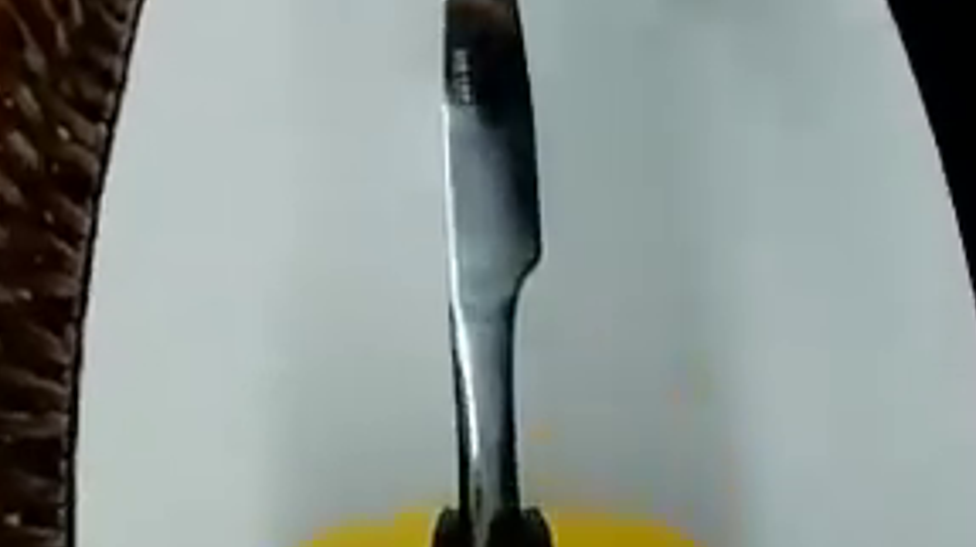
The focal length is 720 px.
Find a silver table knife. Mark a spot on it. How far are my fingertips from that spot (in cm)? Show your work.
Where the fingertips would meet: at (447, 483), depth ≈ 12.4 cm
Silver table knife: at (488, 134), depth ≈ 14.0 cm
Forward = object depth - fingertip depth = 14.0 - 12.4 = 1.6 cm
Right of the fingertips ≈ 0.8 cm
Down from the fingertips ≈ -6.5 cm
Total distance = √(forward² + right² + down²) = √(1.6² + 0.8² + (-6.5)²) = 6.7 cm
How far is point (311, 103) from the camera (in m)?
0.153
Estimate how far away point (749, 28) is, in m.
0.160
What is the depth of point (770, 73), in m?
0.155
